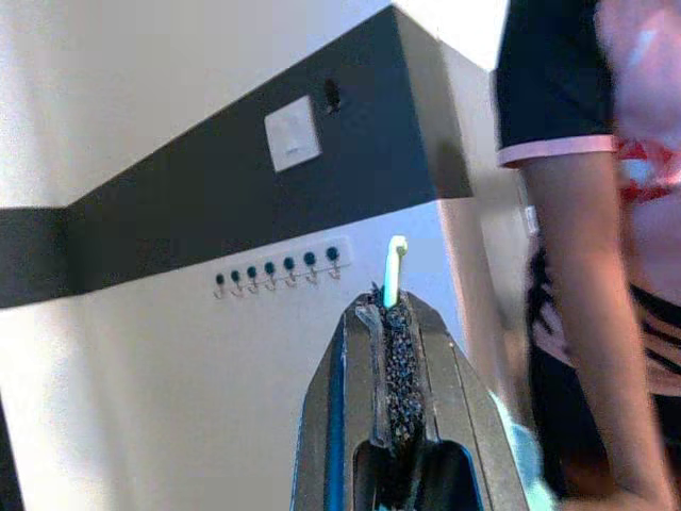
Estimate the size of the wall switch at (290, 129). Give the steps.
Real size ≈ 7.9 cm
Endpoints: (285, 106), (298, 164)
Size in pixels = √((298 - 285)² + (164 - 106)²) = 59 px
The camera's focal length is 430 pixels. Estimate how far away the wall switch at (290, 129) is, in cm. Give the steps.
Depth = focal length · real size / size in pixels = 430 · 7.9 / 59 = 57.6 cm
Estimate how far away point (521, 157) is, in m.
0.43
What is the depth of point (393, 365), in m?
0.08
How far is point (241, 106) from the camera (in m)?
0.62
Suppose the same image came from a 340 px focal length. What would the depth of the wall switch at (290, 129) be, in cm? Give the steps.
Depth = focal length · real size / size in pixels = 340 · 7.9 / 59 = 45.5 cm
